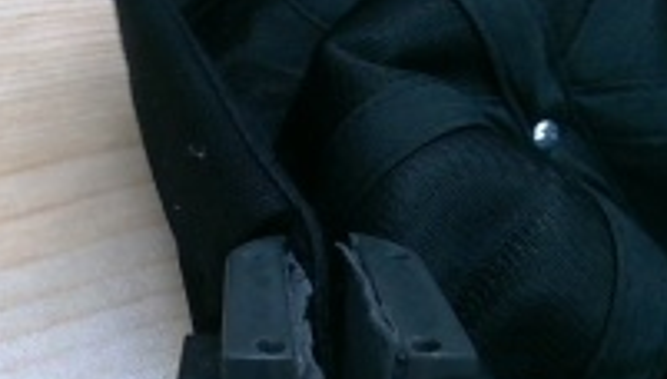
[request] How far away does pixel 409,127 sit from the point where this was shot?
1: 0.074 metres
2: 0.046 metres
3: 0.120 metres
4: 0.195 metres
[reply] 3
[request] Please determine whether pixel 356,260 is closer to the camera than pixel 8,287.
1: Yes
2: No
[reply] 1
[request] So is pixel 290,374 further from the camera than 0.03 metres, would you say?
1: No
2: Yes
[reply] 2
[request] Which of pixel 356,61 and pixel 240,44 is at the greater distance from the camera?
1: pixel 356,61
2: pixel 240,44
[reply] 2
[request] Camera distance of pixel 200,64?
1: 0.151 metres
2: 0.069 metres
3: 0.102 metres
[reply] 3
